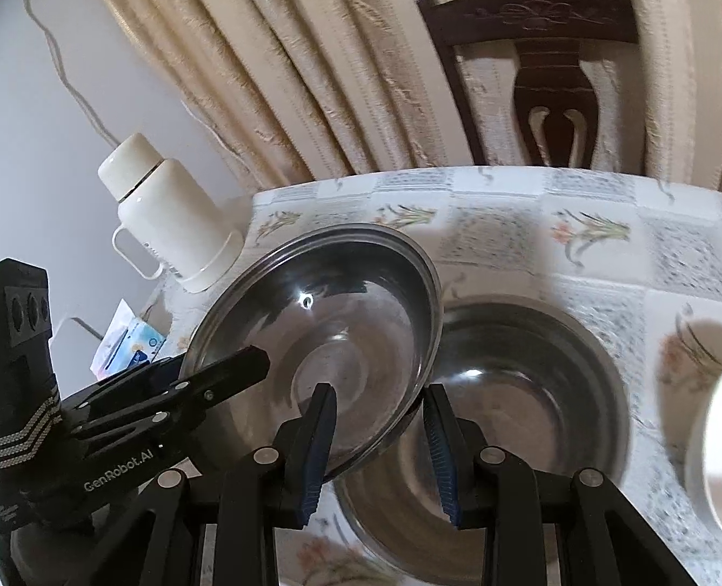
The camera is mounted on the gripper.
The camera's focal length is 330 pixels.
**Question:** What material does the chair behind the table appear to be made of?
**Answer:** The chair appears to be made of dark wood.

**Question:** How far back from the lens is the dark wooden chair at [548, 72]?
**Answer:** about 15 inches

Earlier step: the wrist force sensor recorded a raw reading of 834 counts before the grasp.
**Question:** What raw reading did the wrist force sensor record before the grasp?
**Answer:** The wrist force sensor recorded a raw reading of 834 counts.

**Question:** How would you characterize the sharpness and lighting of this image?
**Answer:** Fairly soft focus with moderate indoor lighting.

**Question:** Tell me which of the cream thermos jug at [163, 218] and point [197, 278] sits nearer to the lens.
**Answer:** the cream thermos jug at [163, 218]

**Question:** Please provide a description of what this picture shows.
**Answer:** Black robotic grippers are positioned around a tilted, shiny metal bowl, with a second bowl beside it on a patterned tablecloth, and a cream jug, curtains and a chair in the background.

